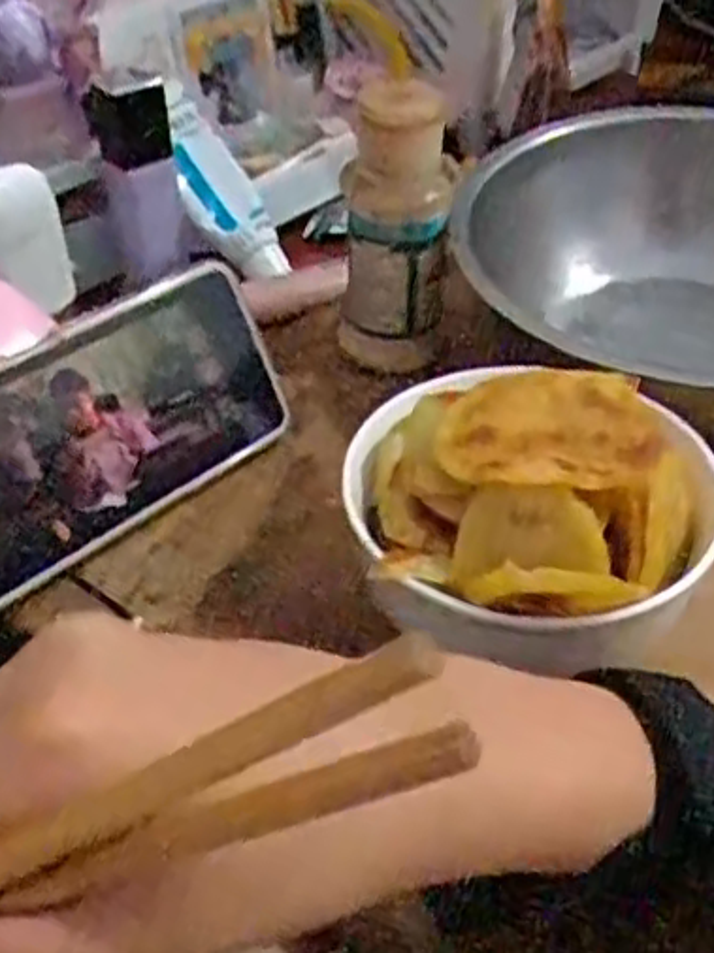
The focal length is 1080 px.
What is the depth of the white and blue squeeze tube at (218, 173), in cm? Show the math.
Endpoints: (166, 80), (274, 277)
Physical size: about 12.7 cm
Apparent size = sqrt((274 - 166)^2 + (277 - 80)^2) = 225 px
Distance = focal length * physical size / apparent size = 1080 * 12.7 / 225 = 61.0 cm
